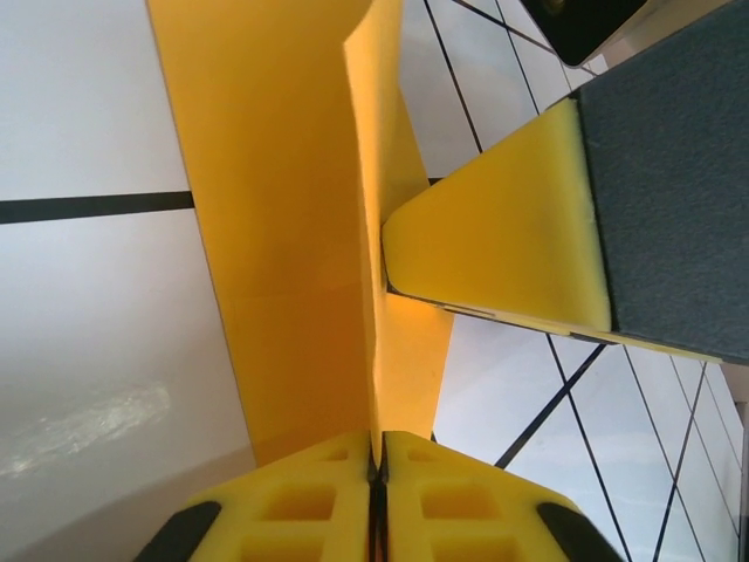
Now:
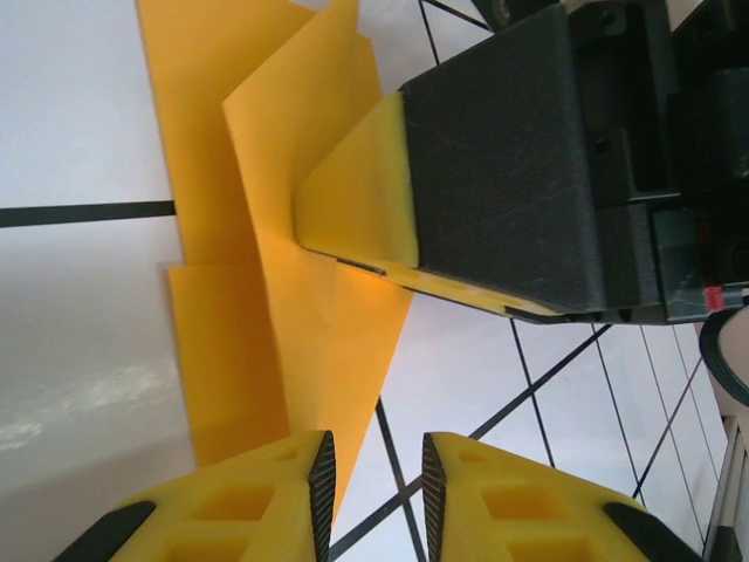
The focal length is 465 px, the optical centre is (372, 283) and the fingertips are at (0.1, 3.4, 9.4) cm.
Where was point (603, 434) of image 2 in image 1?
[636, 430]
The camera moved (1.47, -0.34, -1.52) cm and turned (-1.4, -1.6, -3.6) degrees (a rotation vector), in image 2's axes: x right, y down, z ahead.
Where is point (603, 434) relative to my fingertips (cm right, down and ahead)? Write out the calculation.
Same point in image 1: (636, 430)
Lens distortion: small
Corrected for the turn = (636, 430) rotated by (1.4, 1.6, 3.6) degrees = (642, 437)
Parallax in x = 642 − 603 = 39 px
Pixels from centre = 642 − 372 = 270 px
Depth = (focal length × move right − pixels from centre × move ahead) ÷ parallax = (465 × 1.47 − 270 × (-1.52)) ÷ 39 = (683.55 − (-410.4)) ÷ 39 = 1093.95 ÷ 39 = 28.1 cm
Right of the camera ≈ 14.1 cm
Down from the camera ≈ 9.3 cm
Offset = (right, down, depth) − fingertips = (14.1, 9.3, 28.1) − (0.1, 3.4, 9.4) = (14.0, 5.9, 18.7) cm
Would closing now pinch that exact spot? no
